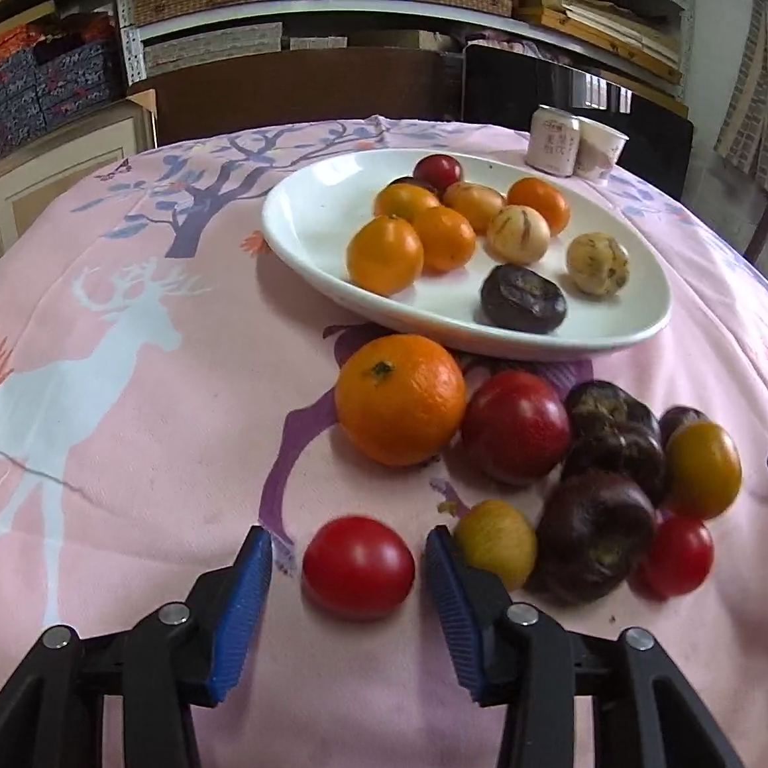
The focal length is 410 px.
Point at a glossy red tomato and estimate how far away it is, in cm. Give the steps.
Pixel: (356, 563)
Endpoints: (336, 614), (381, 523)
Apparent size = sqrt((381 - 336)^2 + (614 - 523)^2) = 102 px
Physical size ≈ 2.8 cm
Depth = focal length * physical size / apparent size = 410 * 2.8 / 102 = 11.3 cm
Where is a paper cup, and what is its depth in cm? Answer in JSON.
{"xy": [599, 142], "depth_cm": 34.0}
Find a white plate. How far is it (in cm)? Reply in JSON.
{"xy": [315, 207], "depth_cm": 24.0}
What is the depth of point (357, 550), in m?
0.10
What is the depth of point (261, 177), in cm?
32.2
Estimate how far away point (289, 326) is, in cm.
19.1
